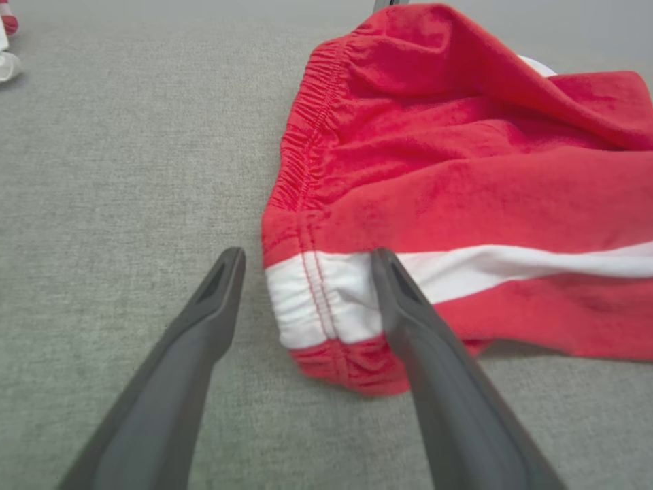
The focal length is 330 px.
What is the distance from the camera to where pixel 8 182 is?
0.14 meters

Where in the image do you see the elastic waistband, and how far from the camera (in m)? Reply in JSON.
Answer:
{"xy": [308, 137], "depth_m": 0.162}

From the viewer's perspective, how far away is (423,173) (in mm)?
128

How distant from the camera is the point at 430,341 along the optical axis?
0.243 feet

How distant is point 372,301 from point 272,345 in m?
0.04

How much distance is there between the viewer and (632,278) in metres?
0.13

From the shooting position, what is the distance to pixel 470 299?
12.1 centimetres

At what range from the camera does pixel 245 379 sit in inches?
4.32

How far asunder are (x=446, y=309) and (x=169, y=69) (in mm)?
220

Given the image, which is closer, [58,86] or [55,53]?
[58,86]

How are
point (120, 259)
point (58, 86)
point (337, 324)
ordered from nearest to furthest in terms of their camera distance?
point (337, 324), point (120, 259), point (58, 86)

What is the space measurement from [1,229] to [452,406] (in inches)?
6.63

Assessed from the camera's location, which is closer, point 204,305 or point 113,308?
point 204,305

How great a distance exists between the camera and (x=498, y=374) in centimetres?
12.5

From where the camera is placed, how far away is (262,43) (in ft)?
0.84

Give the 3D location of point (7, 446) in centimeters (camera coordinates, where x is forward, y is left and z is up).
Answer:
(9.0, 9.1, -5.8)

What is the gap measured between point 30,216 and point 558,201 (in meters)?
0.21

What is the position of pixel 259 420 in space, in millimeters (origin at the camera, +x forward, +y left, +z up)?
(104, 21, -55)
